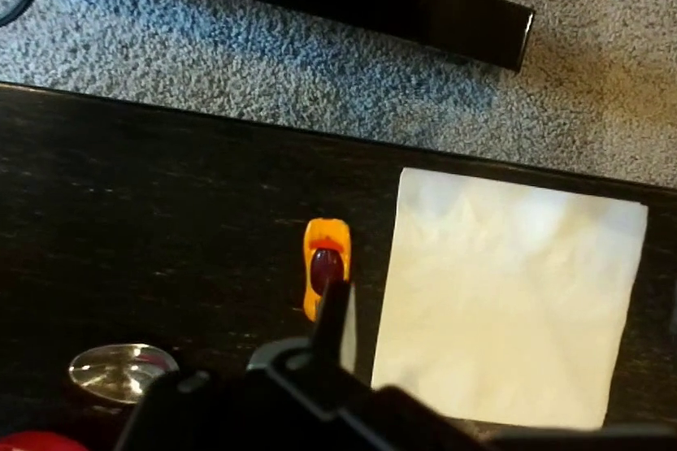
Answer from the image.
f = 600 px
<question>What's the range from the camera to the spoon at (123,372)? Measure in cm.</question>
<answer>Somewhere near 39.4 cm.</answer>
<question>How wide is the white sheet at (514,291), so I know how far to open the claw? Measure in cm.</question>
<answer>I'd estimate 16.5 cm.</answer>
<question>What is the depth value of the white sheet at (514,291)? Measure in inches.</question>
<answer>Estimated at 15.9 in.</answer>
